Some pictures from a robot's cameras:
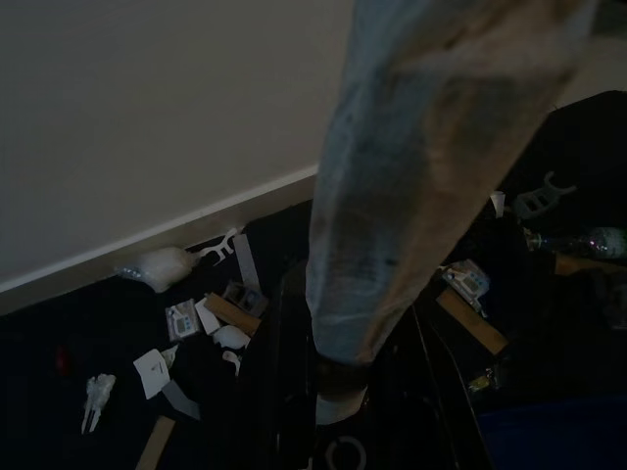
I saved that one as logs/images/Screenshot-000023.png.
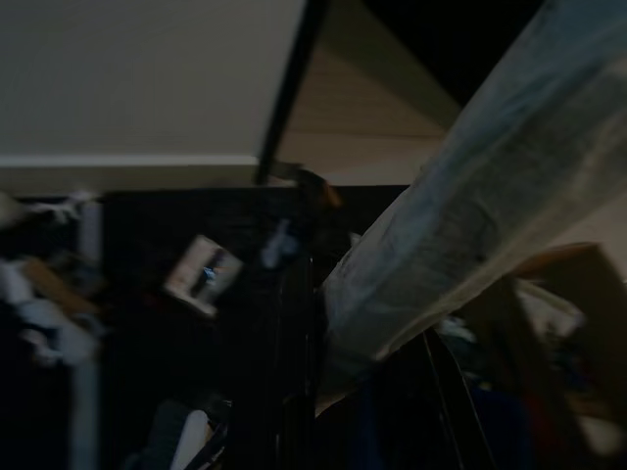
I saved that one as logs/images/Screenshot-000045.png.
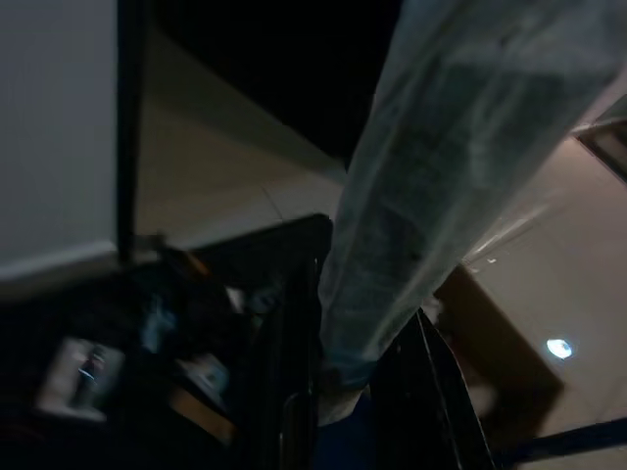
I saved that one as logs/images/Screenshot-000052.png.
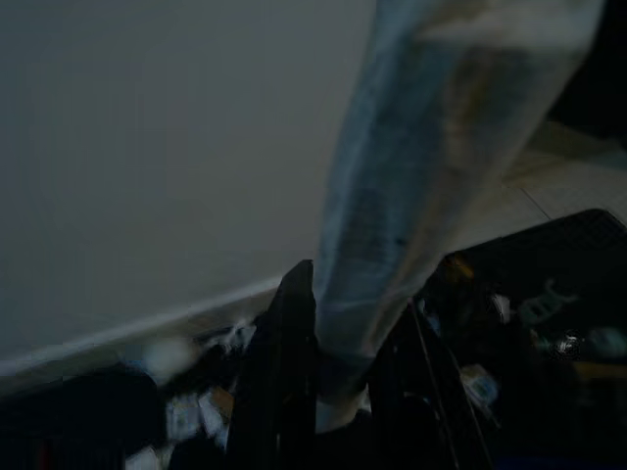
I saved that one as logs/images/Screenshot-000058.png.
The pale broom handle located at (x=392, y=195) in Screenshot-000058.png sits 5.8 cm from the camera.
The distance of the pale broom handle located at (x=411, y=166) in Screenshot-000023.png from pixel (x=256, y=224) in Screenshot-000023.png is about 67.6 cm.
